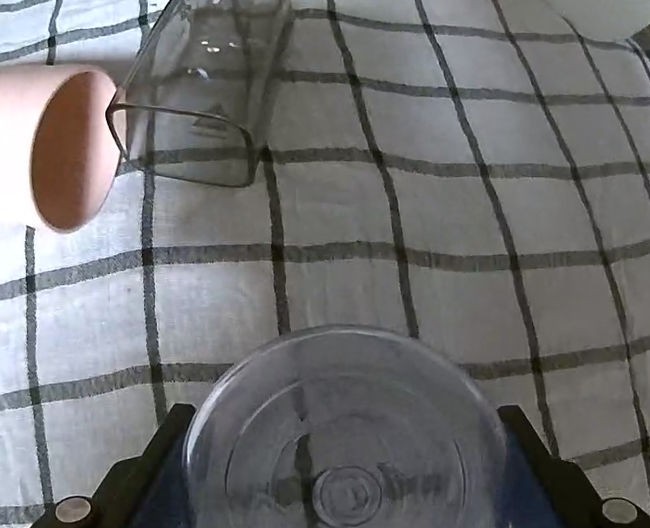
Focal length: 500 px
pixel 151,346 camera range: 20.3 centimetres
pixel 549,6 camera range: 30.5 centimetres
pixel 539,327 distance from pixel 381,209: 9.6 centimetres
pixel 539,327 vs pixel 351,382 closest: Pixel 351,382
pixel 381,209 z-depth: 23.4 centimetres
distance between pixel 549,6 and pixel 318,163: 22.8 centimetres
